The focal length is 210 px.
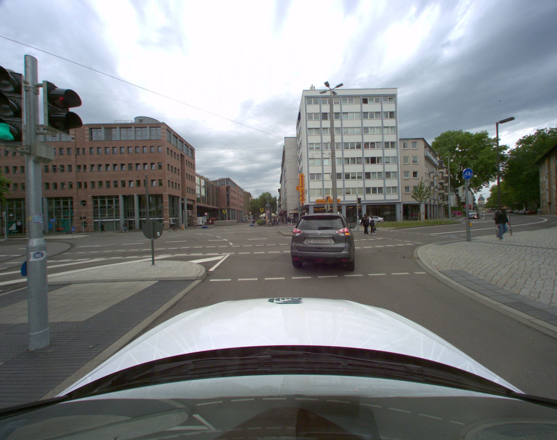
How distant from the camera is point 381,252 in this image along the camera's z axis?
9039mm

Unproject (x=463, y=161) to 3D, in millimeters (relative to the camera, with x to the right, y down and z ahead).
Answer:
(56409, -17598, 64784)

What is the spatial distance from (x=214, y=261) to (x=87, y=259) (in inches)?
236

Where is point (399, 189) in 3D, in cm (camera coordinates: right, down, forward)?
(2186, -541, 3902)

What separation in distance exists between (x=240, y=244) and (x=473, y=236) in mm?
15676

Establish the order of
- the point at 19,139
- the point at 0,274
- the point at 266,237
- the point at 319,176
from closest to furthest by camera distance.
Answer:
the point at 19,139 < the point at 0,274 < the point at 266,237 < the point at 319,176

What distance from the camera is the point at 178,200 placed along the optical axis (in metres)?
45.0

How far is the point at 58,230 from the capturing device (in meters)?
39.2

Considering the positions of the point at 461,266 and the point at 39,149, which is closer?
the point at 39,149

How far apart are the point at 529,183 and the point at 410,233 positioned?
289ft

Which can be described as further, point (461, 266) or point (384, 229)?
point (384, 229)

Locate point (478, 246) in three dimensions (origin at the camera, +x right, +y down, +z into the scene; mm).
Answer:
(8907, 1243, 9446)

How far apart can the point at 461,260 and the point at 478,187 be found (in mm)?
95435

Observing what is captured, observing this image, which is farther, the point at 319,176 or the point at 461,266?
the point at 319,176

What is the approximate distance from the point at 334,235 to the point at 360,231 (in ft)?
56.0

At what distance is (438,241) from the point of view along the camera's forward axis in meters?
12.1

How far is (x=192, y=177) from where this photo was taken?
52.1 meters

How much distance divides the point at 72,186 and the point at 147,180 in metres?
13.8

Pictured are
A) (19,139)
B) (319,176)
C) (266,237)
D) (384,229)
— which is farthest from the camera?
(319,176)

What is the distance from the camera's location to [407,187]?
39949 mm

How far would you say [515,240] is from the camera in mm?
10687

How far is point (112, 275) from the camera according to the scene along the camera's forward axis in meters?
5.51

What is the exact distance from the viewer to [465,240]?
39.8ft
